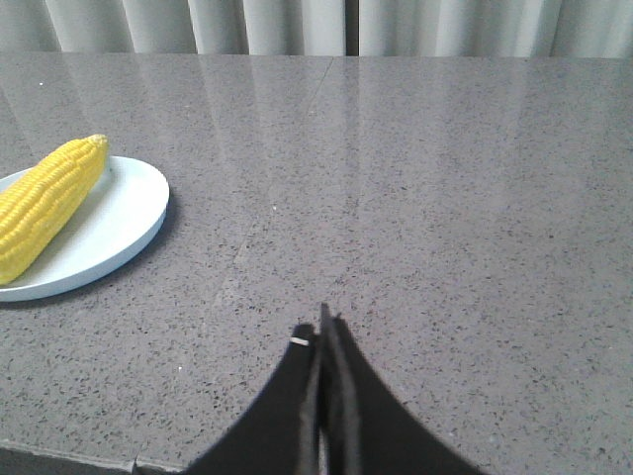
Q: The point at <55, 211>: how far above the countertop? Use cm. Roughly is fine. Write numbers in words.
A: three centimetres
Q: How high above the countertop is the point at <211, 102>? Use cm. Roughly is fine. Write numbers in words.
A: zero centimetres
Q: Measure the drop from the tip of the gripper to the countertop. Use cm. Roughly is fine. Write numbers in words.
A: fifteen centimetres
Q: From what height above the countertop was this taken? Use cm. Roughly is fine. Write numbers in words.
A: twenty-four centimetres
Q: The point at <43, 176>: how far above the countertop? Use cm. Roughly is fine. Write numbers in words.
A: five centimetres
